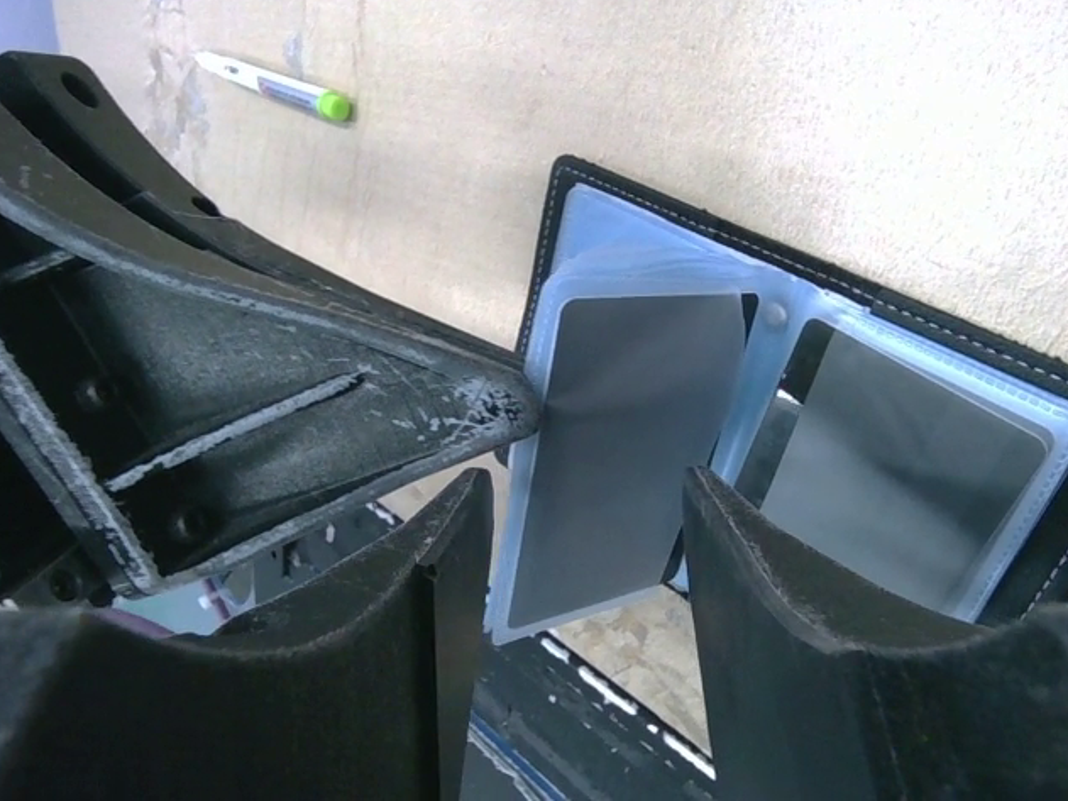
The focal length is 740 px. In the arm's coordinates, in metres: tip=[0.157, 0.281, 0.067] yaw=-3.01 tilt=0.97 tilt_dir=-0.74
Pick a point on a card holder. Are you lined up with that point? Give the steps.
Card holder: at (946, 458)
Going straight down, the gripper lands at: (688, 448)
Gap right in the image: about 0.053 m
Gap up in the image: about 0.004 m
Image right, in the arm's axes = (cos(yaw), sin(yaw)) = (cos(-3.01), sin(-3.01)) = (-0.991, -0.131)
Image up, in the arm's axes = (-sin(yaw), cos(yaw)) = (0.131, -0.991)
Move = gap right * image right + gap up * image up = 0.053 * (-0.991, -0.131) + 0.004 * (0.131, -0.991) = (-0.052, -0.011) m
Target = tip + move = (0.157, 0.281) + (-0.052, -0.011) = (0.105, 0.270) m
Length of the move = sqrt((-0.052)^2 + (-0.011)^2) = 0.053 m
Lined up (within 0.02 m)? 0.053 >= 0.02, so no
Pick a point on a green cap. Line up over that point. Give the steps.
Green cap: at (334, 105)
Going straight down, the gripper lands at: (688, 448)
Gap right in the image: about -0.170 m
Gap up in the image: about 0.099 m
Image right, in the arm's axes = (cos(yaw), sin(yaw)) = (cos(-3.01), sin(-3.01)) = (-0.991, -0.131)
Image up, in the arm's axes = (-sin(yaw), cos(yaw)) = (0.131, -0.991)
Move = gap right * image right + gap up * image up = -0.170 * (-0.991, -0.131) + 0.099 * (0.131, -0.991) = (0.181, -0.076) m
Target = tip + move = (0.157, 0.281) + (0.181, -0.076) = (0.338, 0.205) m
Length of the move = sqrt(0.181^2 + (-0.076)^2) = 0.196 m
Already lined up (within 0.02 m)? 0.196 >= 0.02, so no
